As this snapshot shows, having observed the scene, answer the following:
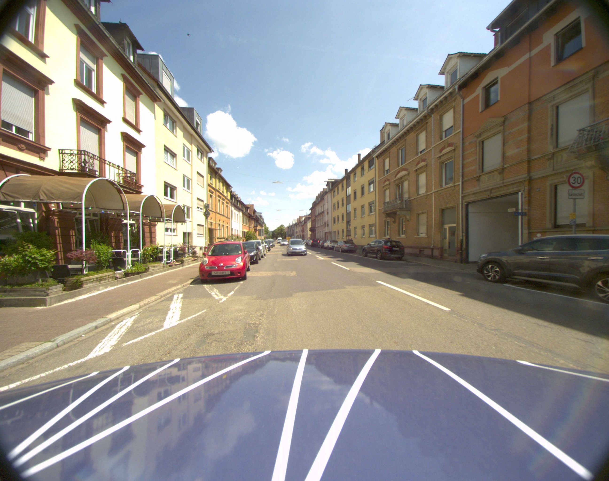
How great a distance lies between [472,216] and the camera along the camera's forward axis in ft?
42.3

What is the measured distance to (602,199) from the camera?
7.61 m

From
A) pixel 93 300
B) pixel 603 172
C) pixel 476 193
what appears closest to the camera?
pixel 93 300

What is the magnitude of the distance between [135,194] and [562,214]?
64.0 ft

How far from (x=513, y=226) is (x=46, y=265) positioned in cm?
2082

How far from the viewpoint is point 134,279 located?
311 inches

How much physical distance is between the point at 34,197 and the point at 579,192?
61.1 feet

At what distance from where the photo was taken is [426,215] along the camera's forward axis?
16755 millimetres

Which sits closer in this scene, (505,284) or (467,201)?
(505,284)

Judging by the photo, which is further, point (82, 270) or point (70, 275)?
point (70, 275)

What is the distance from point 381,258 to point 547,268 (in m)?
10.1

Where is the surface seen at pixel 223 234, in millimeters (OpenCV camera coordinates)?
(-12141, -1182, 31704)

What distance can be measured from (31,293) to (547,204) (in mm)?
17560

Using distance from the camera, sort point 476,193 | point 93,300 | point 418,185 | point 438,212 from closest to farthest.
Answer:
point 93,300 < point 476,193 < point 438,212 < point 418,185

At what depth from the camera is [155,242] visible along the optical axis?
14.7m

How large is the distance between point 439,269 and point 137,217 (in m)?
16.0

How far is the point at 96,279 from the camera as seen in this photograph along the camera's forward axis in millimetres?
6458

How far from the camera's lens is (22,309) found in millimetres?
4840

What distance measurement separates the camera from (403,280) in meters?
8.13

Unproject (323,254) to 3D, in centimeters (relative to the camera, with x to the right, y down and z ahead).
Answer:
(182, 114, 2195)

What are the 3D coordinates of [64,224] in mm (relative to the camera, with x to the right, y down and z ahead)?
(-9530, -724, 8454)

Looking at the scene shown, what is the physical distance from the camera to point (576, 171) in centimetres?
820

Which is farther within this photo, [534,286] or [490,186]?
[490,186]
